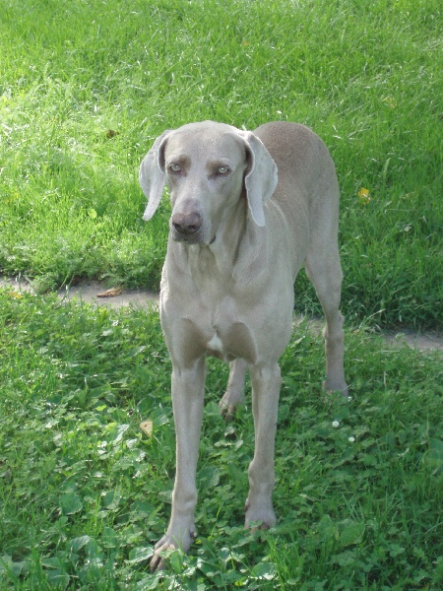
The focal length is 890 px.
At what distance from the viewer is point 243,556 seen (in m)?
2.96

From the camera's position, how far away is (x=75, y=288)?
4.95 metres

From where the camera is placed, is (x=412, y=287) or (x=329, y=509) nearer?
(x=329, y=509)

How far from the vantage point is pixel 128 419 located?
3725 millimetres

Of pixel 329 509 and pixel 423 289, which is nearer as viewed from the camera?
pixel 329 509

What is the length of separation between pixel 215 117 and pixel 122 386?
8.47 ft

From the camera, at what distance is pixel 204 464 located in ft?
11.4

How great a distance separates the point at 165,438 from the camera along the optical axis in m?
3.55

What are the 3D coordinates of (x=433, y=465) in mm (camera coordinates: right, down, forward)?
(785, 628, 3299)

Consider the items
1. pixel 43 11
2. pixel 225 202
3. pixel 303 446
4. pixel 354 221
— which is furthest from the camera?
pixel 43 11

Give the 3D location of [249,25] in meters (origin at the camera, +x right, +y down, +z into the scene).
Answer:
(0.22, -2.12, 7.00)

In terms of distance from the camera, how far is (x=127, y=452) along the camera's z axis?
137 inches

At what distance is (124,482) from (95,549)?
0.43m

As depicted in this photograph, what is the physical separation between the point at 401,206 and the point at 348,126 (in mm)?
926

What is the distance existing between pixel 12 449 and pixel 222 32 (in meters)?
4.43

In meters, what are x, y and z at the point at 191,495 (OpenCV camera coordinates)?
(-0.10, 0.70, 3.12)

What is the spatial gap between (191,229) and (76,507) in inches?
45.5

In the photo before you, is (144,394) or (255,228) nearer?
(255,228)

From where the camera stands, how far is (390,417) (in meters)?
3.70

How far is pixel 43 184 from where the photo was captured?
5.59 meters

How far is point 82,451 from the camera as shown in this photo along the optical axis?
3.49m

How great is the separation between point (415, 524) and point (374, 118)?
3448 mm

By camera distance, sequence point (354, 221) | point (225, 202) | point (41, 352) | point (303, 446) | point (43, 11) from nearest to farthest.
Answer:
point (225, 202), point (303, 446), point (41, 352), point (354, 221), point (43, 11)
